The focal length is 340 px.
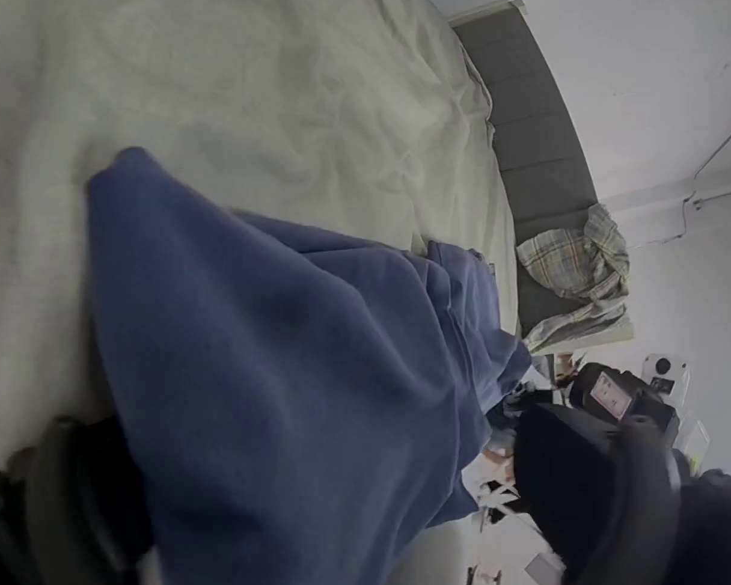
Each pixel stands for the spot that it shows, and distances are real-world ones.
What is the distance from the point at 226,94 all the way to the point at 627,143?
3.332 meters

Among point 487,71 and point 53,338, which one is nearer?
point 53,338

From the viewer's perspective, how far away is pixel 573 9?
35.69 inches

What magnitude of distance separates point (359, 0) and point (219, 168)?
0.267m

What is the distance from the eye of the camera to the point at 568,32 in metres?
1.049

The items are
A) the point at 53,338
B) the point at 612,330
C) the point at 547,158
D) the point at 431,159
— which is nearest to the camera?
the point at 53,338

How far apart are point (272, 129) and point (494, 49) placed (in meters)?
1.152

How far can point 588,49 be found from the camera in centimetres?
115.1

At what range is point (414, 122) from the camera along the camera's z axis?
31.1 cm

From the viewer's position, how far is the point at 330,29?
18.7 centimetres

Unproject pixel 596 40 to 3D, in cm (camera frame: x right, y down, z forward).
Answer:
(112.9, -113.7, 107.6)

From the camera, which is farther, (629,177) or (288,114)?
(629,177)

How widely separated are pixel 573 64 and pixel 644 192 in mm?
3739

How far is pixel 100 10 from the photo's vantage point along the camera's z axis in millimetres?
58

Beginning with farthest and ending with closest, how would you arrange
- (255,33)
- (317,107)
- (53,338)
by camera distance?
(317,107), (255,33), (53,338)

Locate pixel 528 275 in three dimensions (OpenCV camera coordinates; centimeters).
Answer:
(43.0, -3.5, 84.4)

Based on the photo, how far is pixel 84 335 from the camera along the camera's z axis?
0.206ft

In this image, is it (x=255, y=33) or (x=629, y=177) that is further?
(x=629, y=177)

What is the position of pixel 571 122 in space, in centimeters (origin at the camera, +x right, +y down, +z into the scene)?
(61.3, -47.3, 80.1)

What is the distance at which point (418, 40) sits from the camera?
0.412 metres

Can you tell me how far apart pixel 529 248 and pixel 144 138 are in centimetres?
90.5

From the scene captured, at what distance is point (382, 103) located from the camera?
25.1 cm

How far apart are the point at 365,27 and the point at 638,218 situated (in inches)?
229.17
